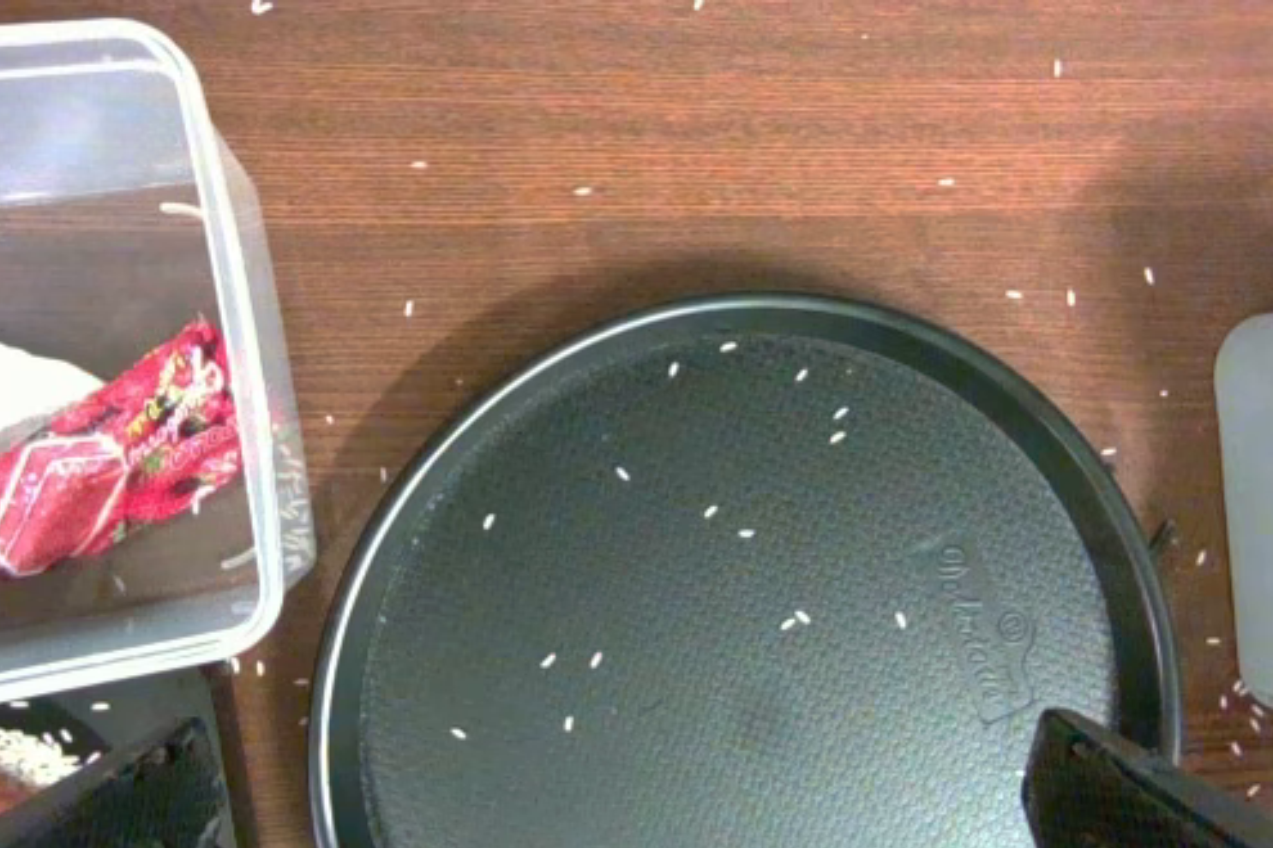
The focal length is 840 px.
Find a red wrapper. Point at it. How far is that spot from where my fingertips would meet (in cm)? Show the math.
Where the fingertips would meet: at (620, 759), depth ≈ 9.5 cm
Red wrapper: at (132, 453), depth ≈ 31.7 cm
Ahead = object depth − fingertip depth = 31.7 − 9.5 = 22.2 cm
Right of the fingertips ≈ -18.9 cm
Down from the fingertips ≈ -3.8 cm
Distance = √(ahead² + right² + down²) = √(22.2² + (-18.9)² + (-3.8)²) = 29.4 cm
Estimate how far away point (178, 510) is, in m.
0.326
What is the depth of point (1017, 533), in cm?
37.0
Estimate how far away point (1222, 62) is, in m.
0.388
